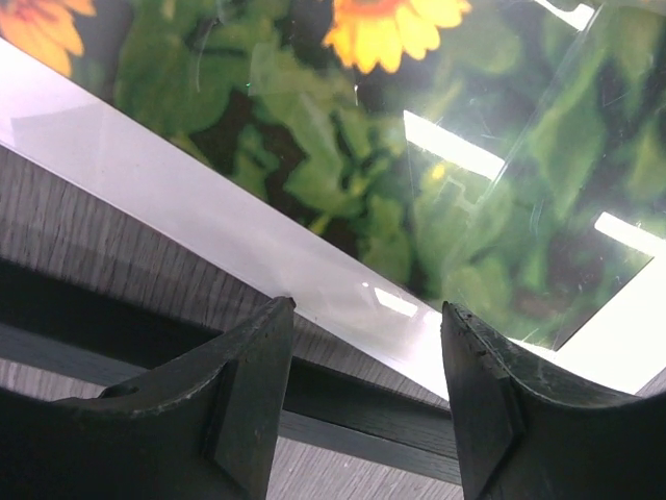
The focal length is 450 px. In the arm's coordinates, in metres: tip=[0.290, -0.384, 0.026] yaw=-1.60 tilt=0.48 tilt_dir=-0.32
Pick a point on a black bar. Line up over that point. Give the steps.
Black bar: at (15, 315)
Going straight down, the gripper lands at: (362, 298)
Error right in the image: about -0.104 m
Error up in the image: about 0.007 m (measured parallel to the ground, though from here the point appears below the landing spot)
Image right, in the arm's axes = (cos(yaw), sin(yaw)) = (cos(-1.60), sin(-1.60)) = (-0.029, -1.000)
Image up, in the arm's axes = (-sin(yaw), cos(yaw)) = (1.000, -0.029)
Move = error right * image right + error up * image up = -0.104 * (-0.029, -1.000) + 0.007 * (1.000, -0.029) = (0.010, 0.104) m
Target = tip + move = (0.290, -0.384) + (0.010, 0.104) = (0.300, -0.280) m
Distance to move = sqrt(0.010^2 + 0.104^2) = 0.104 m
Lined up before the move (within 0.02 m)? 0.104 >= 0.02, so no
